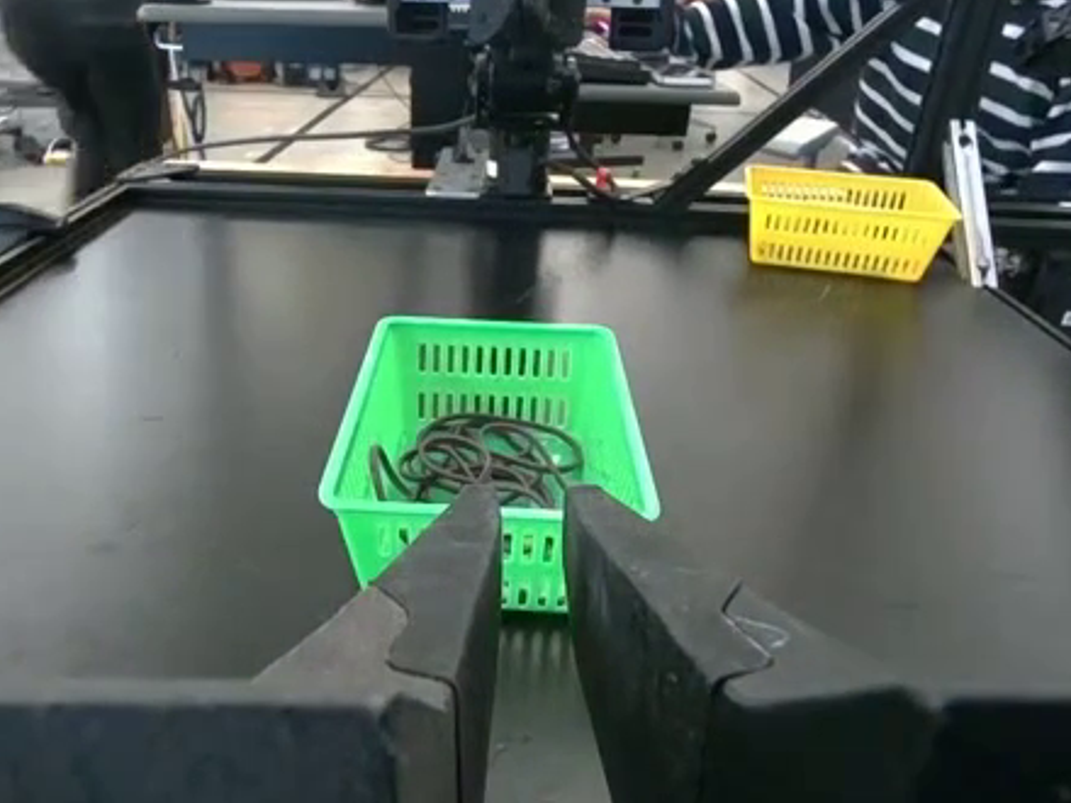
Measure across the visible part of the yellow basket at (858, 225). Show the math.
True size ~ 14.2 cm
Edge pixels: (752, 216), (948, 233)
Size in pixels = sqrt((948 - 752)**2 + (233 - 216)**2) = 197 px
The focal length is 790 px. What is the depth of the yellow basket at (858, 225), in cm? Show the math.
Depth = focal length * true size / size in pixels = 790 * 14.2 / 197 = 56.9 cm
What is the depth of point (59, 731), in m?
0.035
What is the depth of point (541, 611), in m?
0.291
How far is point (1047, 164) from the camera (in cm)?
78.5
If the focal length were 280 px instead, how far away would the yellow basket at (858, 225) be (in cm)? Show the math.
Depth = focal length * true size / size in pixels = 280 * 14.2 / 197 = 20.2 cm
